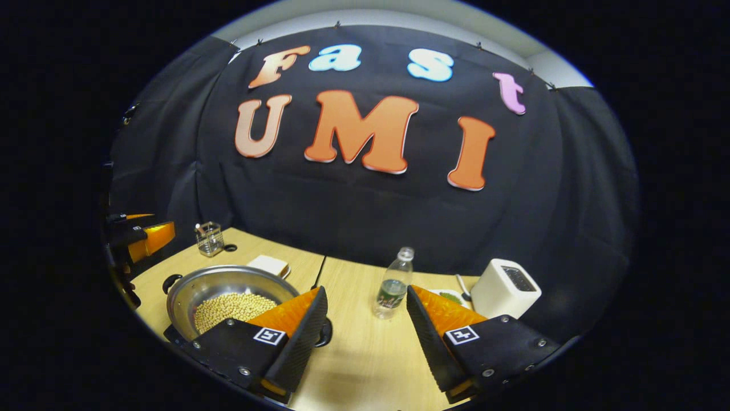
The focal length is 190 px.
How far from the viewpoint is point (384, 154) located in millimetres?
597

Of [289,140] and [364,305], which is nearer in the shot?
[364,305]

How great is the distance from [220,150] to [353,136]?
22.75 inches

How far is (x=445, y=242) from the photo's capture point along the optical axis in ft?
2.254

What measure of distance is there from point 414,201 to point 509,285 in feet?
1.481

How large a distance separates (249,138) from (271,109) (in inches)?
6.06

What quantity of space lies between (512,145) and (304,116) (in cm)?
83.1

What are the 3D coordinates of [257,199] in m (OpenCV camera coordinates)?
(-0.435, -0.044, 0.648)

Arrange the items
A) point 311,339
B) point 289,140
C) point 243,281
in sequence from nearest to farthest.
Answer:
point 311,339 → point 243,281 → point 289,140

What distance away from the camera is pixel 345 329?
32.8cm

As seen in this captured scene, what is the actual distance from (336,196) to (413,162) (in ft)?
0.994

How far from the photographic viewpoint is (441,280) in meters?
0.598

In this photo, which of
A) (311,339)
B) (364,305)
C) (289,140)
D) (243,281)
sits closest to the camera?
(311,339)

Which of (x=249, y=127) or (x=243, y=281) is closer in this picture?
(x=243, y=281)

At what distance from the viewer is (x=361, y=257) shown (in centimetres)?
72.3

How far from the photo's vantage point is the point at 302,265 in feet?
1.808

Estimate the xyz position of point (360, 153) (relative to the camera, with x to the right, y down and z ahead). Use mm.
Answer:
(-16, -215, 595)

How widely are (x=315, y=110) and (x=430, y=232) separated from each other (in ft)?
2.201

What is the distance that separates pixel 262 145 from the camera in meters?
0.573

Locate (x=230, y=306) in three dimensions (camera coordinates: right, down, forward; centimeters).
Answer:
(-26.7, 21.8, 23.5)

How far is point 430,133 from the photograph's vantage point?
0.565m

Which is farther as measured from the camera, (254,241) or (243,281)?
(254,241)

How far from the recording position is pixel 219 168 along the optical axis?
587 millimetres
